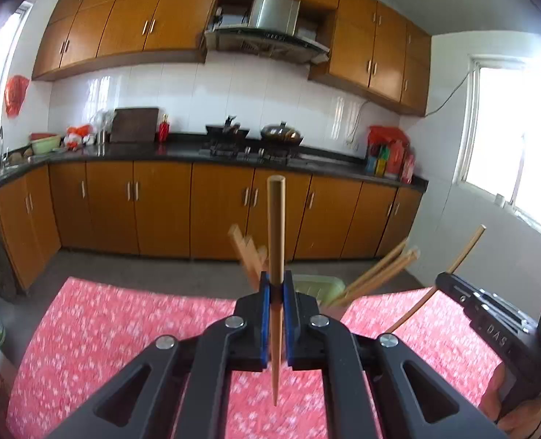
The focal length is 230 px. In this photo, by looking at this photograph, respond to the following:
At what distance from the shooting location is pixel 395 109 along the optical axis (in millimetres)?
1788

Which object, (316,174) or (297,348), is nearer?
(297,348)

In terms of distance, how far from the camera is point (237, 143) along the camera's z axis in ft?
4.878

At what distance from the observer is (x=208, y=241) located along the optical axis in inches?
57.74

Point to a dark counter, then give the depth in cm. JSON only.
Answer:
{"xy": [189, 153], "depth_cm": 126.4}

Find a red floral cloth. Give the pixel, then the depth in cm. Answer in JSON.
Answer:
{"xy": [105, 336], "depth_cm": 27.9}

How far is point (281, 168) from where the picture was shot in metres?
1.362

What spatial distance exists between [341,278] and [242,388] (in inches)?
58.71

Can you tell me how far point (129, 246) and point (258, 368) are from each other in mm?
1620

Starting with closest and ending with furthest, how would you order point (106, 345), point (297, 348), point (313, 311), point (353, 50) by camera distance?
point (297, 348)
point (313, 311)
point (106, 345)
point (353, 50)

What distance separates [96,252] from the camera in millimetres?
1336

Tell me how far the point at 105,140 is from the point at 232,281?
1.555 m

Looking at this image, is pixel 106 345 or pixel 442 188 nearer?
pixel 106 345

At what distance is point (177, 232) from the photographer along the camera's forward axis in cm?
138.6

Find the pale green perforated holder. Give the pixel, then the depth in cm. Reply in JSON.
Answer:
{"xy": [319, 286], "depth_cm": 33.1}

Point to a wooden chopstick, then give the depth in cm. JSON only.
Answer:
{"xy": [276, 234], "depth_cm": 9.7}

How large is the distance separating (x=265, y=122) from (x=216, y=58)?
0.706m

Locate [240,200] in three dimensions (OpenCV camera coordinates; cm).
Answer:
(-18.4, -12.1, 139.1)

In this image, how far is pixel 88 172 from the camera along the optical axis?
106.4cm

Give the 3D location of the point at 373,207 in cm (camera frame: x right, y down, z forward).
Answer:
(81.1, -9.8, 163.4)

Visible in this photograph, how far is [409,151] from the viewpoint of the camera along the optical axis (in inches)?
67.51
